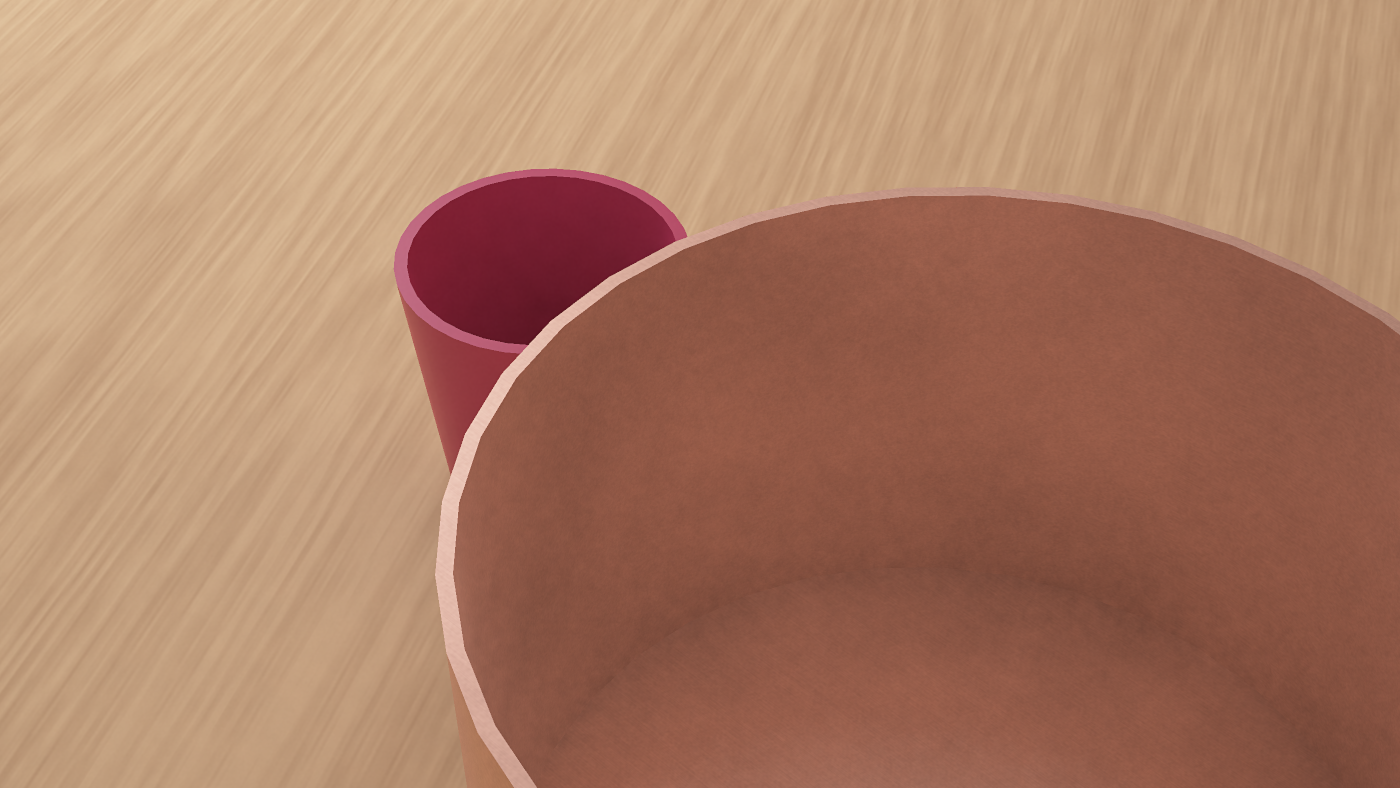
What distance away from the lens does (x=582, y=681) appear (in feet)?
1.489

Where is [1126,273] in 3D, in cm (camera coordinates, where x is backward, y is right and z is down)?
(-42.6, 9.0, -2.5)

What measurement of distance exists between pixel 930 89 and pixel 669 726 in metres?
0.277

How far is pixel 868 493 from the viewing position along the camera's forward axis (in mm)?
476

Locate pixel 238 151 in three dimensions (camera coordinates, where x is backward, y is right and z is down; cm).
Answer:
(-62.5, -14.3, -7.5)

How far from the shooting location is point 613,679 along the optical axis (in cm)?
46.6

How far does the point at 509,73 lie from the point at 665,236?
20.9 centimetres

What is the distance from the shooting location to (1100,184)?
2.026 ft

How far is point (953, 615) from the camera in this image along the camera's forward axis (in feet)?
1.581

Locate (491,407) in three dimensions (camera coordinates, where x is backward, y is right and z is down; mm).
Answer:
(-371, -38, 2)

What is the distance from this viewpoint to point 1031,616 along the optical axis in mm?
482

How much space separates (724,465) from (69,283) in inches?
9.00

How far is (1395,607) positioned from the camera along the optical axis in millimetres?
413

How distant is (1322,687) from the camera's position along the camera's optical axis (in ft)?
1.460

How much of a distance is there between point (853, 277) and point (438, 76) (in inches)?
10.50

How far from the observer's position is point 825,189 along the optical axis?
0.614m

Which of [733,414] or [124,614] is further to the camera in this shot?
[124,614]

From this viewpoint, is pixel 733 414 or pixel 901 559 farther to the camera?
pixel 901 559

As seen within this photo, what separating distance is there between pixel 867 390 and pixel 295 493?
0.513 ft

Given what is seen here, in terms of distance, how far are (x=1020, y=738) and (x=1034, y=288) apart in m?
0.103

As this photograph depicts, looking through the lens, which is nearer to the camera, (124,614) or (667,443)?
(667,443)
